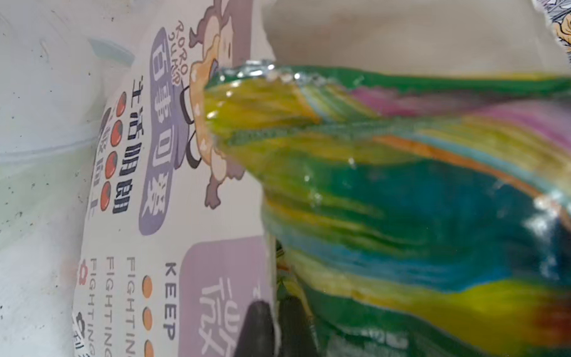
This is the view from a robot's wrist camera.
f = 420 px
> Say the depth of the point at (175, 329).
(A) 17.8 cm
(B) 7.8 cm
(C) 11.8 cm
(A)
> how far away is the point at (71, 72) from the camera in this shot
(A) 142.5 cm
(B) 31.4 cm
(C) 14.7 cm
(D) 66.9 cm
(B)
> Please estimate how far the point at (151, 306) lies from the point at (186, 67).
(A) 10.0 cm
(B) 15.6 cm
(A)
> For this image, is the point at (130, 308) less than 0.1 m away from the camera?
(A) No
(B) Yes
(A)
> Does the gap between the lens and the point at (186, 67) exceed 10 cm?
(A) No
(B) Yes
(B)
